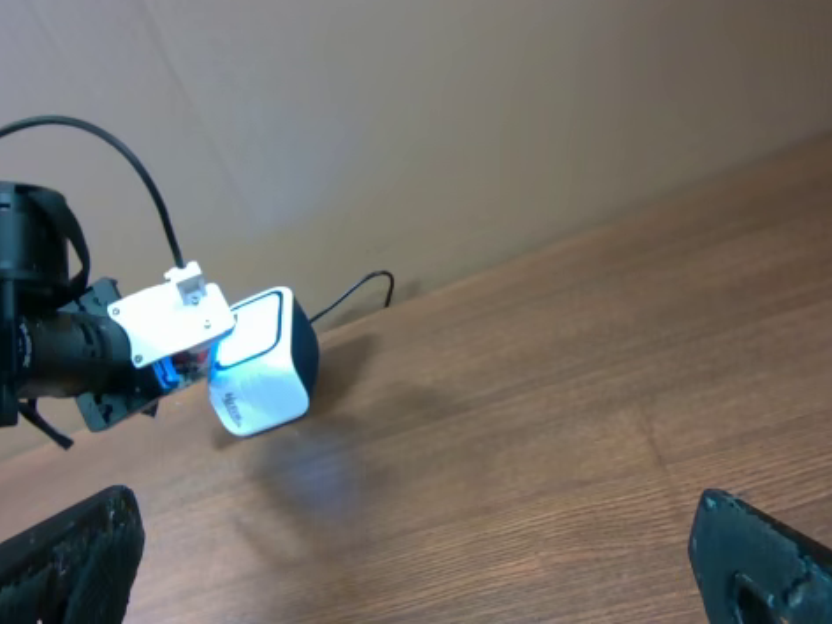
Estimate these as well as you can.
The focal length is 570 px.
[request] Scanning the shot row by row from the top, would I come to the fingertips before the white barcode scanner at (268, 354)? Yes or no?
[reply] No
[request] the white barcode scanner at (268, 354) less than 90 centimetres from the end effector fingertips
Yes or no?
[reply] Yes
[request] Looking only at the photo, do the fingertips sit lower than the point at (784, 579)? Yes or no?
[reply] No
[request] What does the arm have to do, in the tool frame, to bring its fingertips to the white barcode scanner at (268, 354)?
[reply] 13.5 centimetres to the left, 17.9 centimetres down and 37.0 centimetres forward
